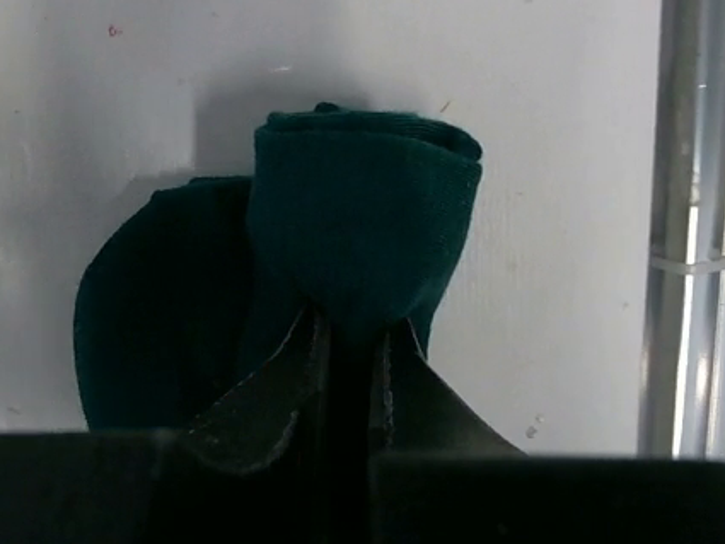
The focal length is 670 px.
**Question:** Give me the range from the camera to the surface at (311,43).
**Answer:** 6.1 in

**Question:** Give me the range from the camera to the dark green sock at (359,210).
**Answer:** 4.9 in

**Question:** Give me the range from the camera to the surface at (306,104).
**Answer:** 6.2 in

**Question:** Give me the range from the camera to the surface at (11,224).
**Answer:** 5.5 in

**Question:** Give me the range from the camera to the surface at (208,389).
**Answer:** 5.5 in

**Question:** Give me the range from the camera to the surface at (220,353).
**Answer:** 5.5 in

